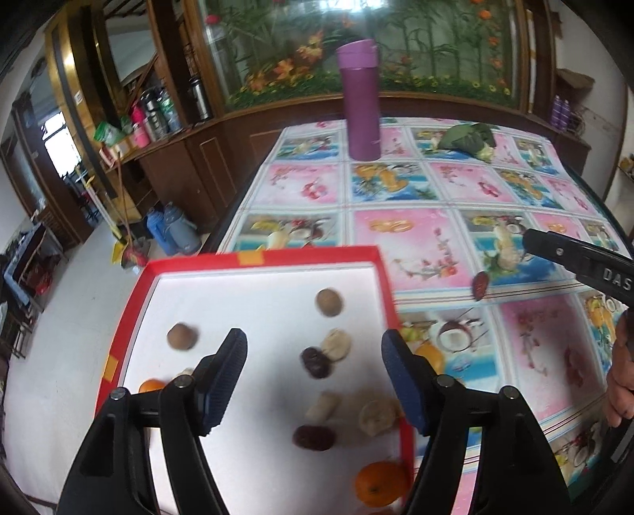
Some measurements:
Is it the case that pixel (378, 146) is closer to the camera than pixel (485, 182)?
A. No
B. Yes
A.
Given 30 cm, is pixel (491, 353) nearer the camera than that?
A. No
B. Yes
B.
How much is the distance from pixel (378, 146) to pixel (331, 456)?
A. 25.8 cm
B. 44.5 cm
B.
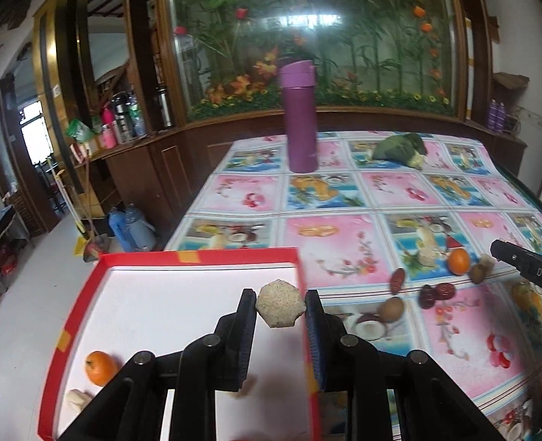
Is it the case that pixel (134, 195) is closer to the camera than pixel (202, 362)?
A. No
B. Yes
A.
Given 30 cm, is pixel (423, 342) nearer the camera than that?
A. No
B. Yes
B.
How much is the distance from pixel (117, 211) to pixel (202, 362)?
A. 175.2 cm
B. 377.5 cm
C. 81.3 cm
A.
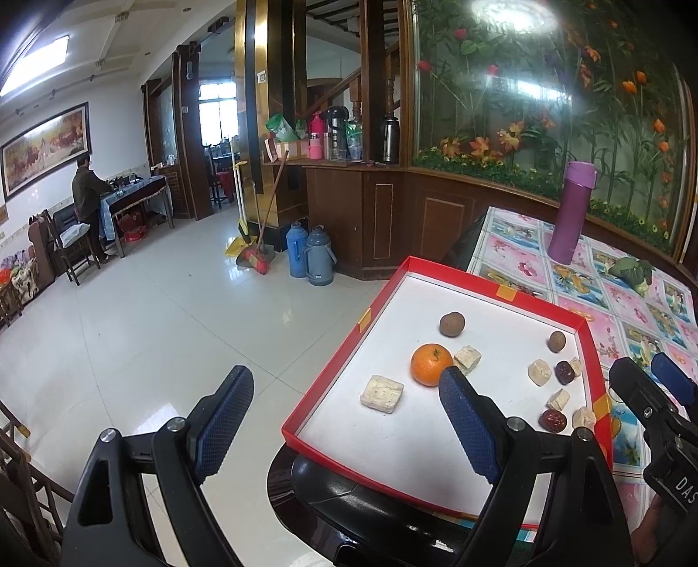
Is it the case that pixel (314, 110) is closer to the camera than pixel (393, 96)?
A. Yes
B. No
B.
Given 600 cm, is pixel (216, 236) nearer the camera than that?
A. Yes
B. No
A.
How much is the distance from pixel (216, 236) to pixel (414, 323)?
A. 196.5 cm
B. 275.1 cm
B.
